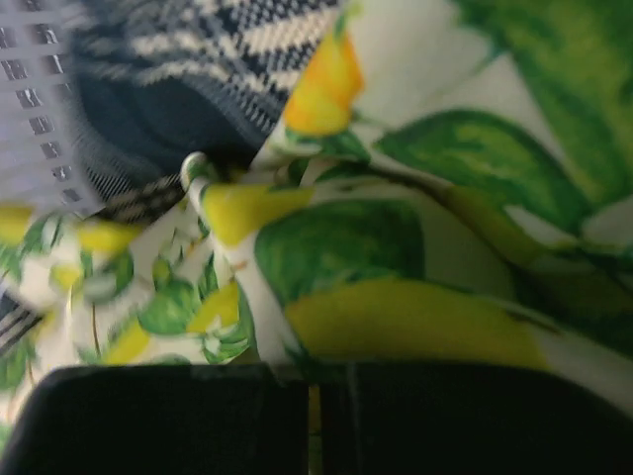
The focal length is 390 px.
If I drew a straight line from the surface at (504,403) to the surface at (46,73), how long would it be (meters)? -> My estimate is 0.183 meters.
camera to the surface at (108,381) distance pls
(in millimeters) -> It's about 33 millimeters away.
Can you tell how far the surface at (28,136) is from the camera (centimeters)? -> Somewhere near 15.3 centimeters.
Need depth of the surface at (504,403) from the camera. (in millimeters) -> About 32 millimeters from the camera.
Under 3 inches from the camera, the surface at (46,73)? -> no
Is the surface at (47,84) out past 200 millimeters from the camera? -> no
